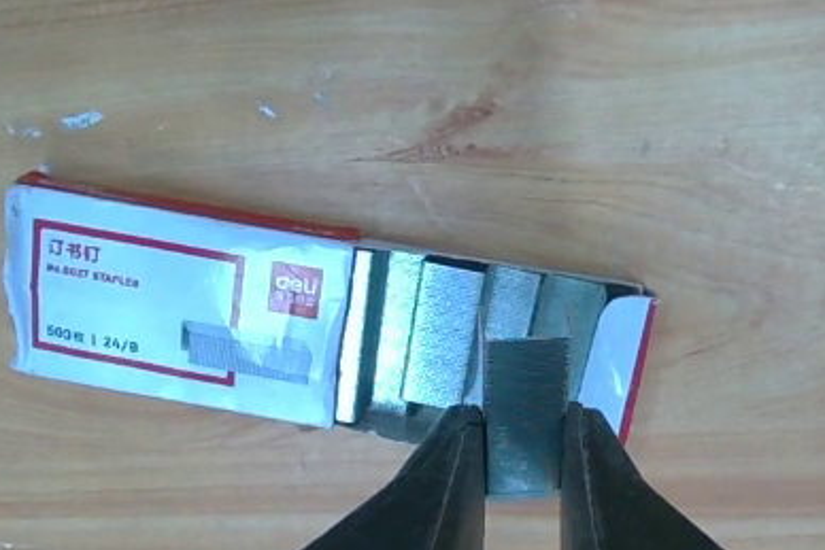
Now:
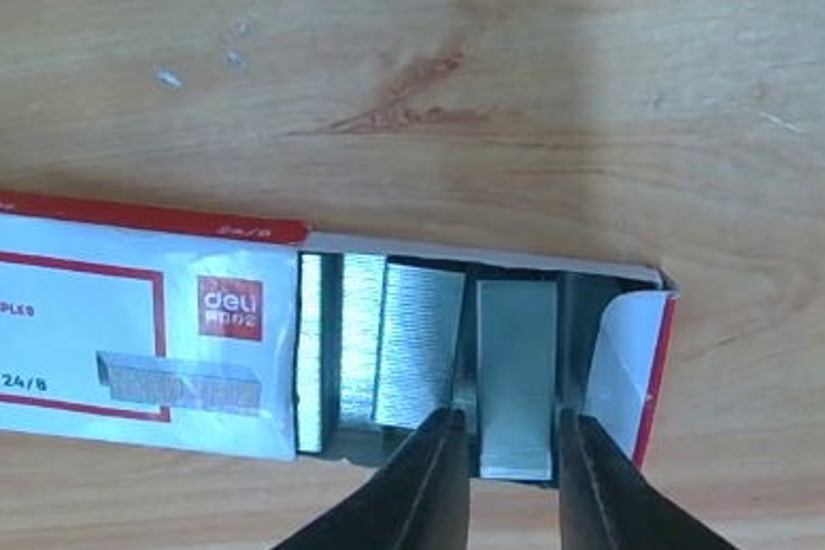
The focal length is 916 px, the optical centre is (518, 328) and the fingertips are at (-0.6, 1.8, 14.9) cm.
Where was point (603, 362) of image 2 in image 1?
[596, 358]
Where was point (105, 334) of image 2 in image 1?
[192, 305]
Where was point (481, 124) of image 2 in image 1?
[506, 159]
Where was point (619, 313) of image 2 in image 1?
[610, 316]
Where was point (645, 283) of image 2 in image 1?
[631, 289]
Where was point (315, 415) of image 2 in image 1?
[353, 388]
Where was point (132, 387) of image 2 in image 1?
[207, 353]
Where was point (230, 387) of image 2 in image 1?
[286, 358]
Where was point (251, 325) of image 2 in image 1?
[310, 306]
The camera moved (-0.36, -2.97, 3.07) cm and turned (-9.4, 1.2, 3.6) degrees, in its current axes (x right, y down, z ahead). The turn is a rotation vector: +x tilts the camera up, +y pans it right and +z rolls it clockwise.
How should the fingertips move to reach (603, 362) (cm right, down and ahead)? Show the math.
Same point in image 1: (596, 358)
Lens distortion: small
With the camera's turn undone = (596, 358) rotated by (9.4, -1.2, -3.6) degrees = (574, 203)
Parallax in y = 203 - 362 = -159 px
Pixels from centre = 203 - 328 = -125 px
Depth = (focal length * move down - pixels from centre * move ahead) / parallax = (916 * (-2.97) - (-125) * 3.07) / (-159) = (-2720.52 - (-383.75)) / (-159) = -2336.77 / (-159) = 14.7 cm
Right of the camera = (x - centre x) * depth / focal length = (603 - 518) * 14.7 / 916 = 1.4 cm
Down from the camera = (y - centre y) * depth / focal length = (362 - 328) * 14.7 / 916 = 0.5 cm
From the fingertips = (right, down, depth) - fingertips = (1.4, 0.5, 14.7) - (-0.6, 1.8, 14.9) = (2.0, -1.3, -0.2) cm
Between the fingers? maybe
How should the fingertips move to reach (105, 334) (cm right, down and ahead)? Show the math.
Same point in image 1: (192, 305)
Lens distortion: small
With the camera's turn undone = (192, 305) rotated by (9.4, -1.2, -3.6) degrees = (159, 174)
Parallax in y = 174 - 334 = -160 px
Pixels from centre = 174 - 328 = -154 px
Depth = (focal length * move down - pixels from centre * move ahead) / parallax = (916 * (-2.97) - (-154) * 3.07) / (-160) = (-2720.52 - (-472.78)) / (-160) = -2247.74 / (-160) = 14.0 cm
Right of the camera = (x - centre x) * depth / focal length = (105 - 518) * 14.0 / 916 = -6.3 cm
Down from the camera = (y - centre y) * depth / focal length = (334 - 328) * 14.0 / 916 = 0.1 cm
From the fingertips = (right, down, depth) - fingertips = (-6.3, 0.1, 14.0) - (-0.6, 1.8, 14.9) = (-5.7, -1.7, -0.9) cm
Between the fingers? no
